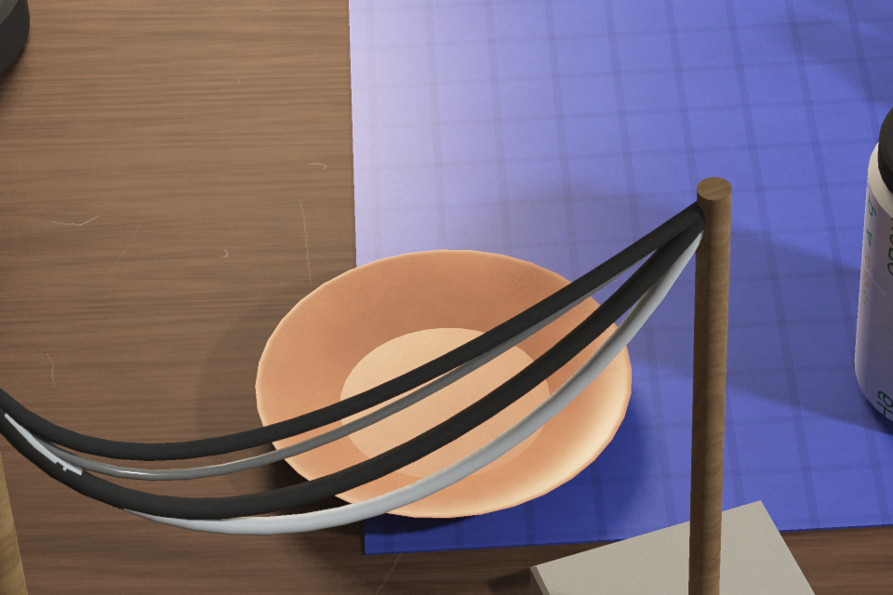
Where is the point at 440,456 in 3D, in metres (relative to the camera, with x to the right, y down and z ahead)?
(-0.003, 0.068, 1.379)

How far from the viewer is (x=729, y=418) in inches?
54.88

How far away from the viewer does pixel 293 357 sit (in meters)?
1.411

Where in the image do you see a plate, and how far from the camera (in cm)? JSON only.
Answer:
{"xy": [413, 329], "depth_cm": 143.5}

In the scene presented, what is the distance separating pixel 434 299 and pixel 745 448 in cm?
16.0

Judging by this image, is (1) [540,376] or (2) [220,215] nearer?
(1) [540,376]

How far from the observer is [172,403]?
141.6cm

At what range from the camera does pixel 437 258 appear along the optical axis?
4.751 ft

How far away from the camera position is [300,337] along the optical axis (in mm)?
1419

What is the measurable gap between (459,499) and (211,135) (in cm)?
28.3

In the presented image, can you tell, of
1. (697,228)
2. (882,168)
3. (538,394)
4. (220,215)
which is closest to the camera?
(697,228)

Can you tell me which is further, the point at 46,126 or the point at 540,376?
the point at 46,126

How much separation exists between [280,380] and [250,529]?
0.829 feet

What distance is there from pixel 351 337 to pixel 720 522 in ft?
0.822

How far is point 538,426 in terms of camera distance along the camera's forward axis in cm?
116.6

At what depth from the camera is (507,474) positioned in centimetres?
136.3

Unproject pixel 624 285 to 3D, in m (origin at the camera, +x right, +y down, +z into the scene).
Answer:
(0.063, -0.004, 1.138)

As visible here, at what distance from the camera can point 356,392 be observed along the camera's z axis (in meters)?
1.408
